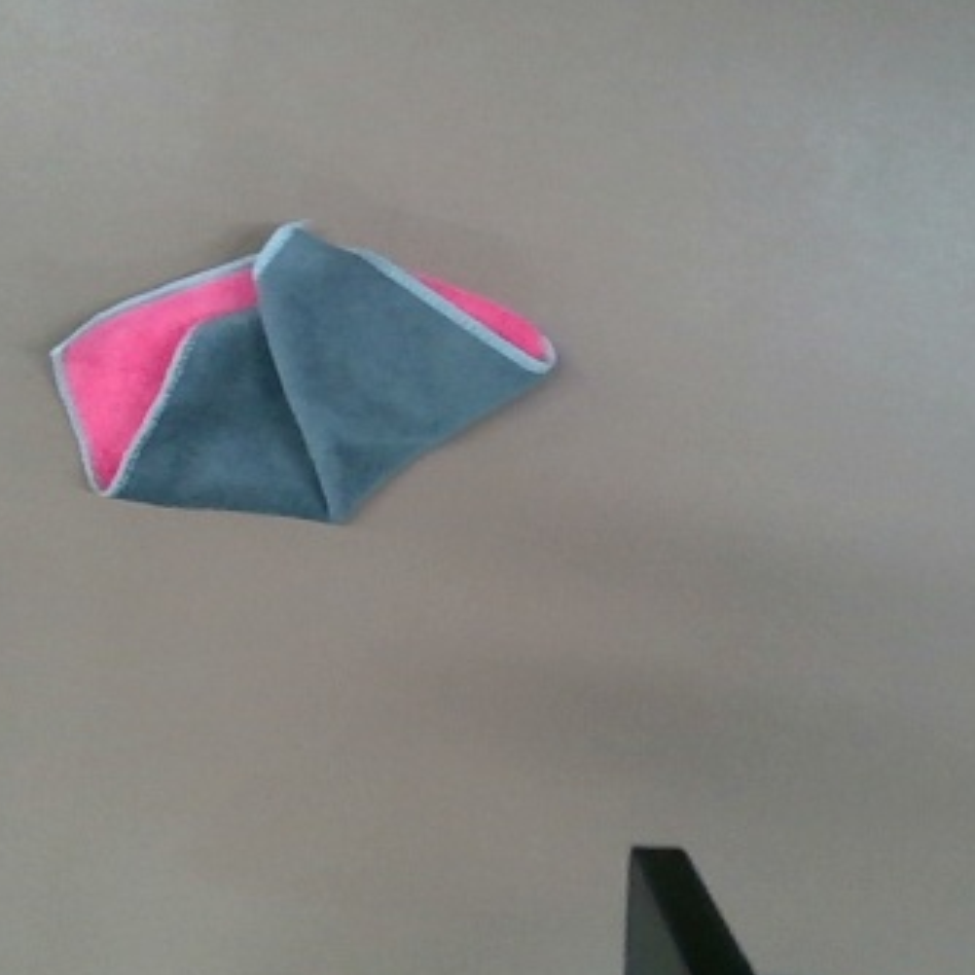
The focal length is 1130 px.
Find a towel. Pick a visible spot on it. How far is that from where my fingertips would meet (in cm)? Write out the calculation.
Where the fingertips would meet: pixel (306, 868), depth ~ 16.4 cm
Towel: pixel (272, 380), depth ~ 54.9 cm
Ahead = object depth - fingertip depth = 54.9 - 16.4 = 38.5 cm
Right of the fingertips ~ -4.2 cm
Down from the fingertips ~ -9.7 cm
Distance = sqrt(ahead**2 + right**2 + down**2) = sqrt(38.5**2 + (-4.2)**2 + (-9.7)**2) = 39.9 cm
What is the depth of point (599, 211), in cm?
54.7
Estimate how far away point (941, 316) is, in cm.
56.1
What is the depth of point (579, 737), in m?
0.60
